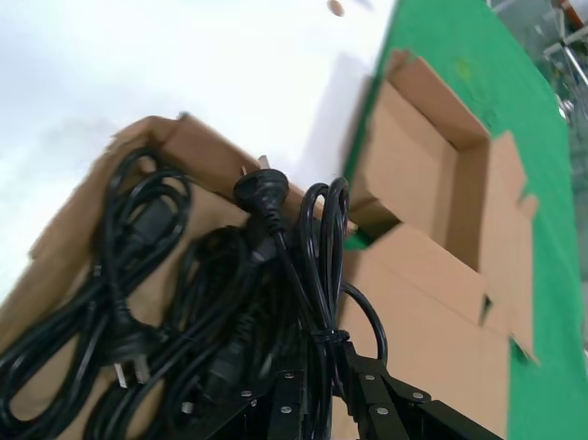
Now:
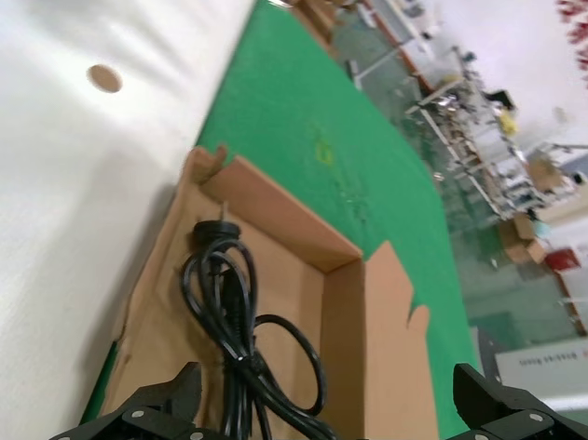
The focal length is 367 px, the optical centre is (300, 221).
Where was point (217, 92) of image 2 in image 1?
[392, 18]
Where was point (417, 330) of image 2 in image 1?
[526, 214]
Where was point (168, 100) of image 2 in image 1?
[365, 22]
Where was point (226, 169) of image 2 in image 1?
[409, 65]
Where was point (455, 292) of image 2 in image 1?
[566, 203]
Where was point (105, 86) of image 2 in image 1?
[336, 11]
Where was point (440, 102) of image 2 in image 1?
out of view
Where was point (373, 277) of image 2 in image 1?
[496, 153]
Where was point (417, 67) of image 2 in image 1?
out of view
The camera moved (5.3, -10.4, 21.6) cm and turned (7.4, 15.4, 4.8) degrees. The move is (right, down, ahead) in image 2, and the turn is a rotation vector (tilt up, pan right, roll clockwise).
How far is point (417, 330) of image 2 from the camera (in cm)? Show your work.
In image 1: (526, 214)
Lens distortion: small
With the camera's turn undone = (526, 214) rotated by (-7.4, -15.4, -4.8) degrees = (408, 247)
Disparity in y = 247 − 330 = -83 px
Pixels from centre = 247 − 221 = 26 px
Depth = (focal length × move down − pixels from centre × move ahead) / disparity = (367 × (-10.4) − 26 × 21.6) / (-83) = (-3816.8 − 561.6) / (-83) = -4378.4 / (-83) = 52.8 cm
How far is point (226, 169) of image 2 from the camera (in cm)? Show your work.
In image 1: (409, 65)
Lens distortion: small
With the camera's turn undone = (409, 65) rotated by (-7.4, -15.4, -4.8) degrees = (295, 119)
Disparity in x = 295 − 226 = 69 px
Pixels from centre = 295 − 300 = -5 px
Depth = (focal length × move right − pixels from centre × move ahead) / disparity = (367 × 5.3 − (-5) × 21.6) / 69 = (1945.1 − (-108)) / 69 = 2053.1 / 69 = 29.8 cm
